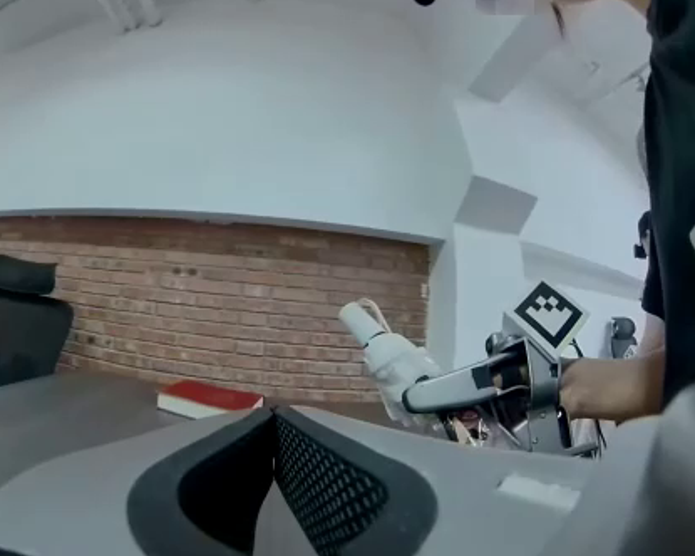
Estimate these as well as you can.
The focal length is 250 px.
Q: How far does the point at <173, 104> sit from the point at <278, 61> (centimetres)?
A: approximately 61.7 centimetres
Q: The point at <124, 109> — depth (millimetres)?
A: approximately 813 millimetres
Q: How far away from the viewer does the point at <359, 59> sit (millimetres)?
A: approximately 1226 millimetres
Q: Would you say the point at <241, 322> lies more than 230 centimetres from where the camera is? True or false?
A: false
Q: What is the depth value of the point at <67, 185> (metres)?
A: approximately 0.683 metres
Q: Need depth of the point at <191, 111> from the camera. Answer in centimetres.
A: approximately 91.4 centimetres
